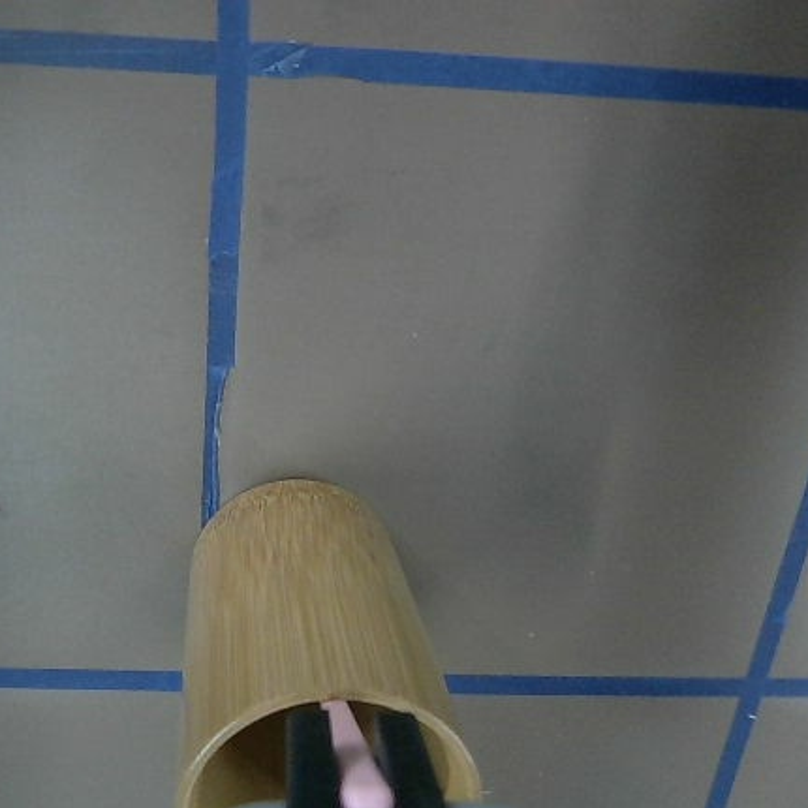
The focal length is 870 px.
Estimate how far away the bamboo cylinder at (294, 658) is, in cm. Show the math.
Physical size ≈ 7.4 cm
Opposite edges: (185, 685), (423, 628)
Size in the image = sqrt((423 - 185)^2 + (685 - 628)^2) = 245 px
Depth = focal length * physical size / size in the image = 870 * 7.4 / 245 = 26.3 cm
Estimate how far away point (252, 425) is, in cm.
32.4
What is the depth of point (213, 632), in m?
0.262
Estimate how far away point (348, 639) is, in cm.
23.8
